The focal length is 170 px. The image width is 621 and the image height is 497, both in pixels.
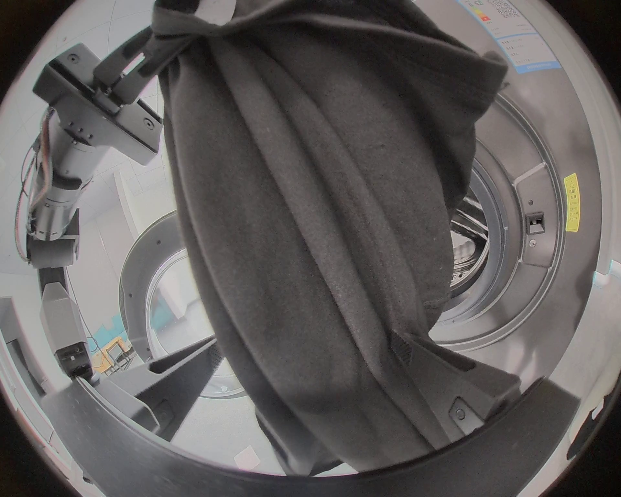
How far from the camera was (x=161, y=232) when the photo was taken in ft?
0.861

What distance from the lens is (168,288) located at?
26.9 cm

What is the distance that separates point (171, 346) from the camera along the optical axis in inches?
9.46

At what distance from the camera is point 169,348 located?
0.235 metres

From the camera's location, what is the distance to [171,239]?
27.2 cm

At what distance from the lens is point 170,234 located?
27.0cm

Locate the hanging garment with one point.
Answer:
(310, 226)

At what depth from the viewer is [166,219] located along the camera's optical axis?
0.877 feet

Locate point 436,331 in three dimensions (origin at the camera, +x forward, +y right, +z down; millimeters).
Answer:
(229, 217, 144)

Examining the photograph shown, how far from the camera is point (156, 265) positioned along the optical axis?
0.257 m
